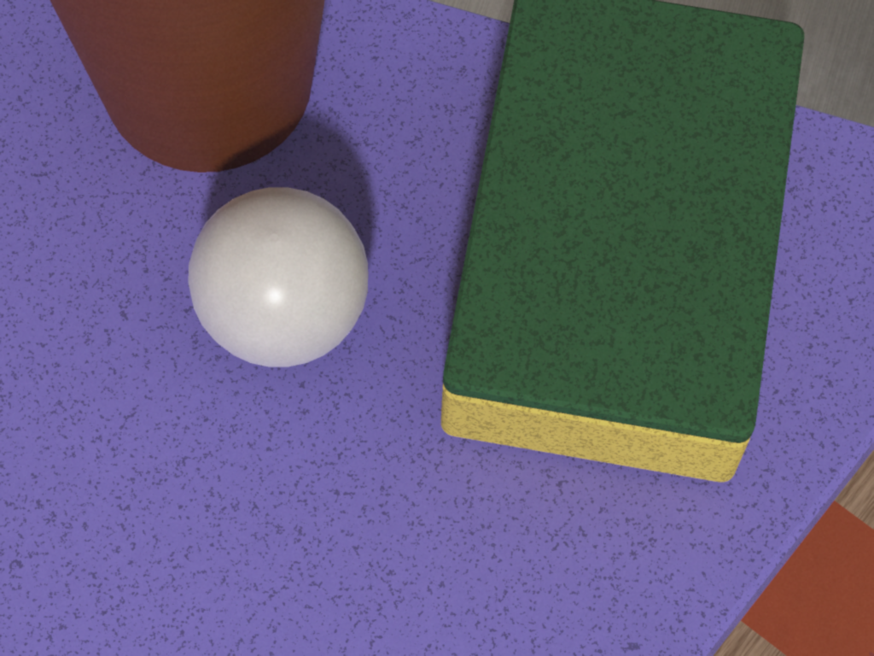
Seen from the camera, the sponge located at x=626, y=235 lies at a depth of 20 inches.
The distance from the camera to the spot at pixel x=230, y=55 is 19 inches.
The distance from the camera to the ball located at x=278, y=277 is 19 inches.
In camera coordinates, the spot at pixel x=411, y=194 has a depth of 21 inches.
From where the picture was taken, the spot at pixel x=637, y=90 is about 20 inches away.
